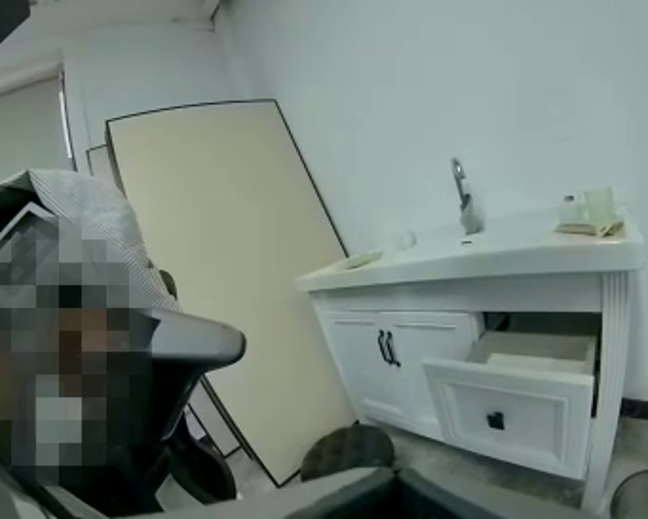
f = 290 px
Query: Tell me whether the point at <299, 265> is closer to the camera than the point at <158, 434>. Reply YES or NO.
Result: NO
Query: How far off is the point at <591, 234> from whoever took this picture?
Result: Depth: 465mm.
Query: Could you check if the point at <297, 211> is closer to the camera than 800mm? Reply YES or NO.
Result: NO
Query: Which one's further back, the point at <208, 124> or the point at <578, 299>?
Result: The point at <208, 124> is more distant.
